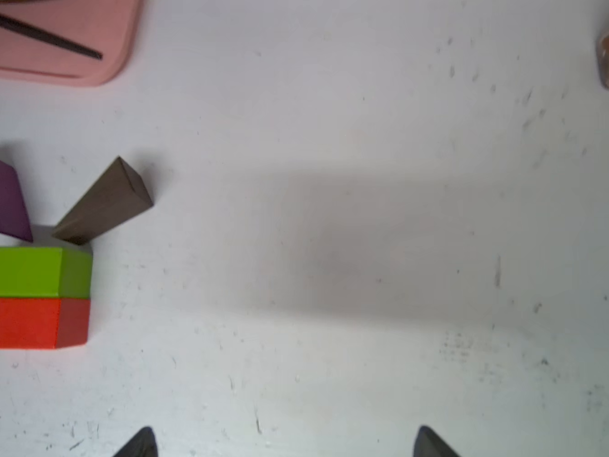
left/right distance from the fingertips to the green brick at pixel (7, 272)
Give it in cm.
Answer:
17.4 centimetres to the left
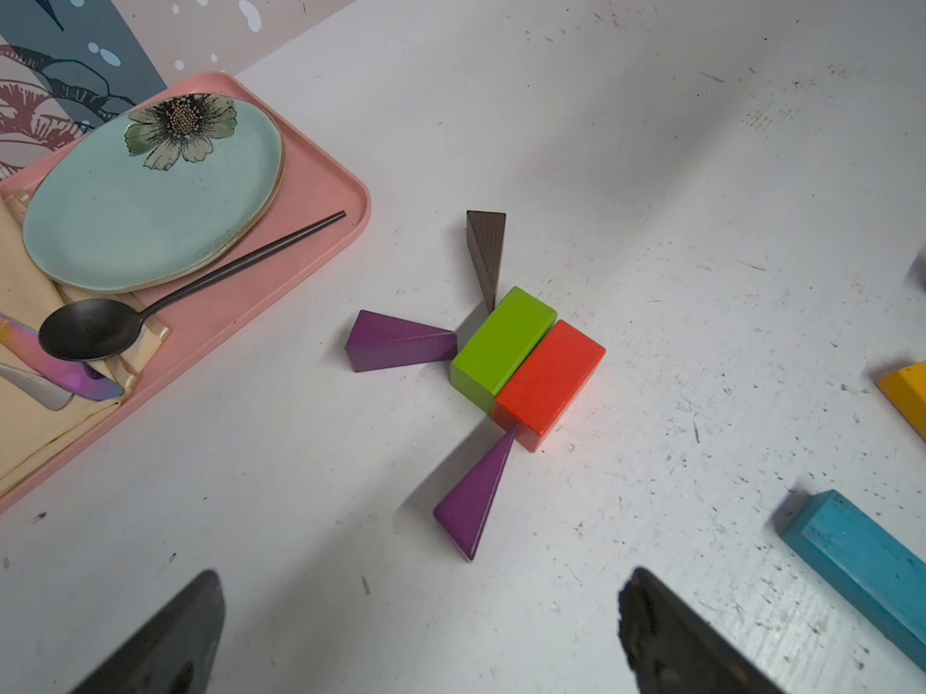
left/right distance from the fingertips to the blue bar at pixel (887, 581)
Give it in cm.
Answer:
19.8 centimetres to the right
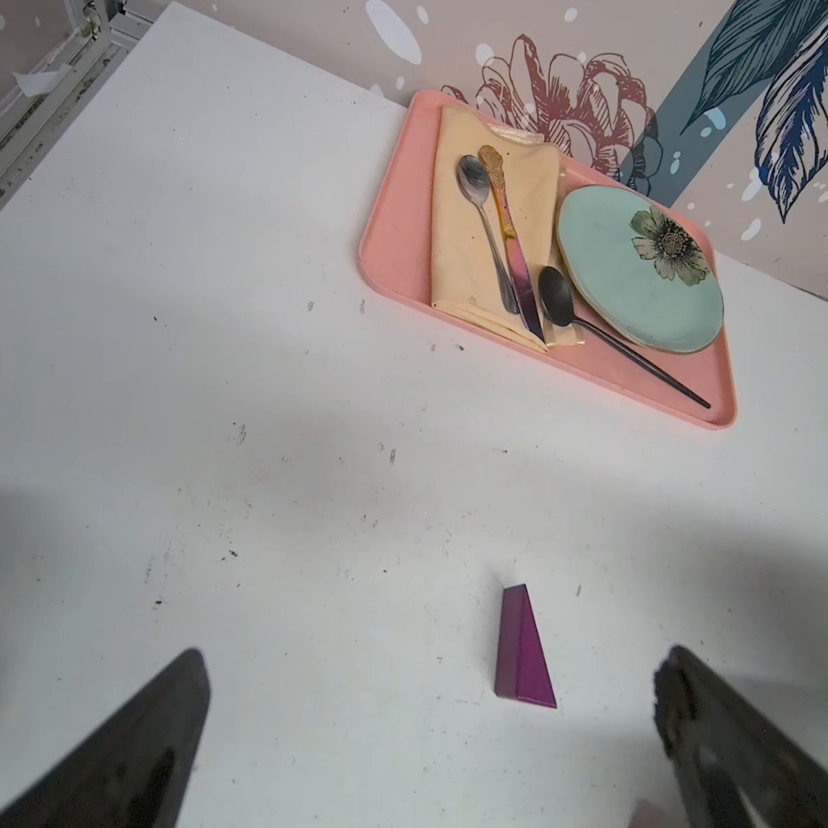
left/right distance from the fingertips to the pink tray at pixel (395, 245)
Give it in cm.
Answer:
3.1 centimetres to the left
